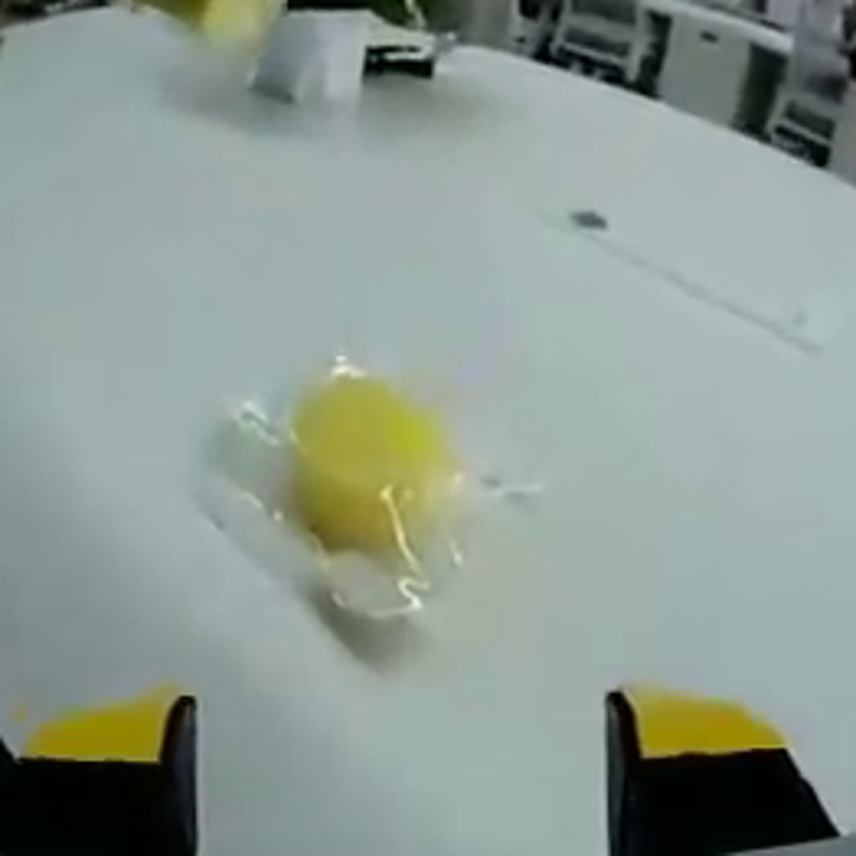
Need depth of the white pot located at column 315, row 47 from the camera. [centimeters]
approximately 77.4 cm
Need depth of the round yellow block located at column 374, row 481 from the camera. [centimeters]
approximately 29.5 cm
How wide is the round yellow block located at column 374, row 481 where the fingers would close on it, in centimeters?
approximately 7.3 cm
